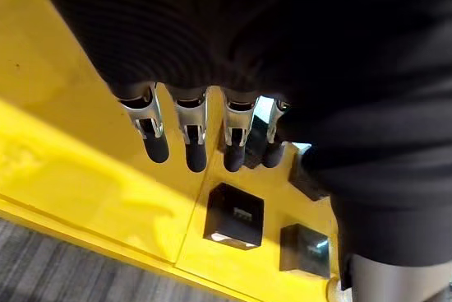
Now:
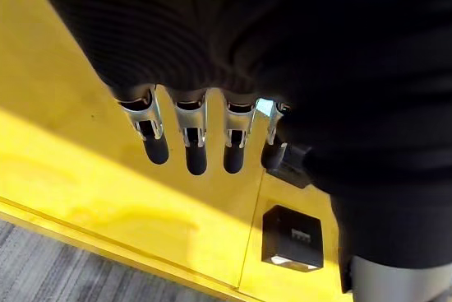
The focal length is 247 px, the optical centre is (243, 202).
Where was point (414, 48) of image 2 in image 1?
on the gripper
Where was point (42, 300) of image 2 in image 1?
out of view
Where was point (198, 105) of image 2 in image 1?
on the gripper
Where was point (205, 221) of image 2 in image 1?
[144, 195]
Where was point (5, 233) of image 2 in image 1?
out of view
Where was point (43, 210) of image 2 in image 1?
out of view
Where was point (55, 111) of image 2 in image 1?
out of view
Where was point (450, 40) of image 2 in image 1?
on the gripper
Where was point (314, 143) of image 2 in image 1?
on the gripper
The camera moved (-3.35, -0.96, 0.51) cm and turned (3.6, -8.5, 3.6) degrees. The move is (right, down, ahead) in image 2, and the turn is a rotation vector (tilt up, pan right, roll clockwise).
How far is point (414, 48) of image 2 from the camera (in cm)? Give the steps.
Same point in image 1: it moves with the camera, so can't triangulate
Estimated depth ≈ 4.5 cm
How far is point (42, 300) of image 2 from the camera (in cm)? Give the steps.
Same point in image 1: out of view, so can't triangulate
Estimated depth ≈ 48.0 cm
